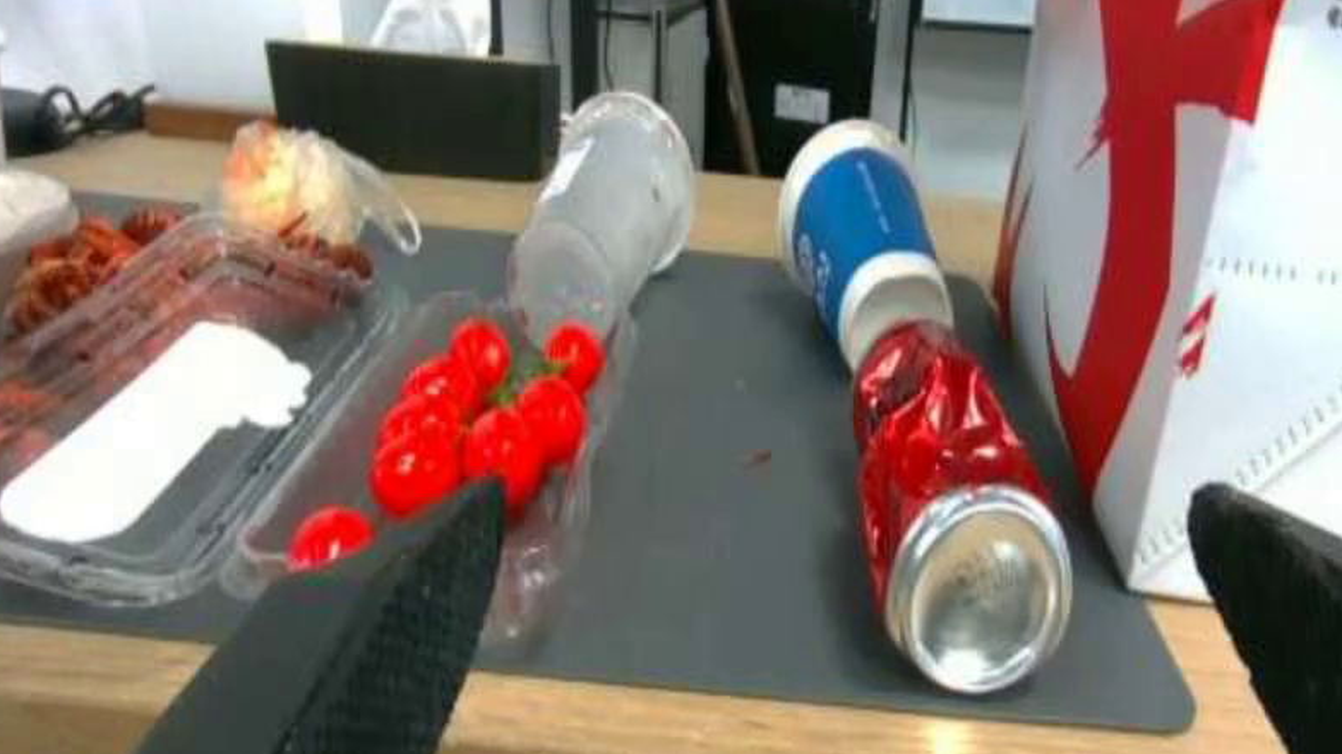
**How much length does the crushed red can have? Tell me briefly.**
It comes to about 0.130 metres.

